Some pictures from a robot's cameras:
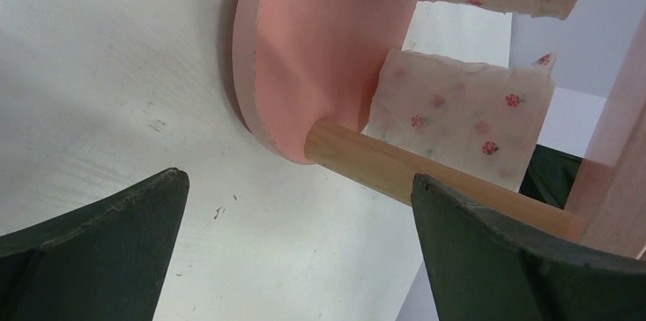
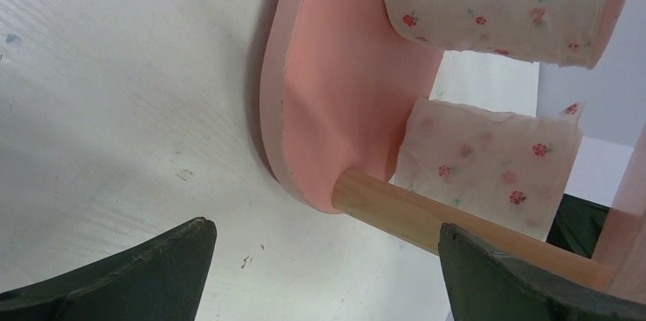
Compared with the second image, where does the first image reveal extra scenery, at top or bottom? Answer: Bottom
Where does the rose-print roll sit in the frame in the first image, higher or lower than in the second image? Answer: Higher
